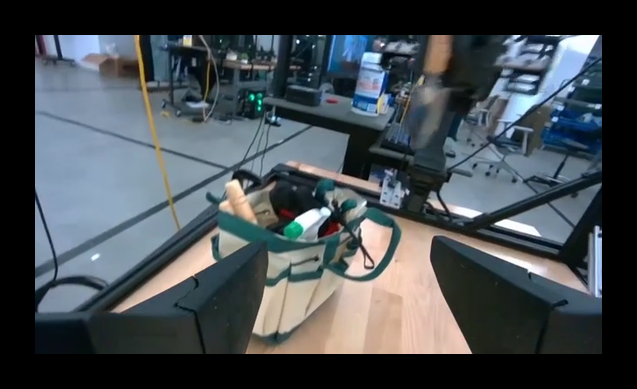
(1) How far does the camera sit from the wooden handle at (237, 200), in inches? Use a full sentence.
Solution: The estimated depth of the wooden handle at (237, 200) from the camera is 12.5 inches.
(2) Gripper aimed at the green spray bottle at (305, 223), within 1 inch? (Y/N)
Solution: N
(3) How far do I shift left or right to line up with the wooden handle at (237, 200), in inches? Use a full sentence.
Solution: Measured left/right from the fingertips, the wooden handle at (237, 200) sits 4.1 inches to the left.
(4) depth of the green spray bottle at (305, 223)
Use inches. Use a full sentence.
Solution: The distance from the camera to the green spray bottle at (305, 223) comes out to 11.6 inches.
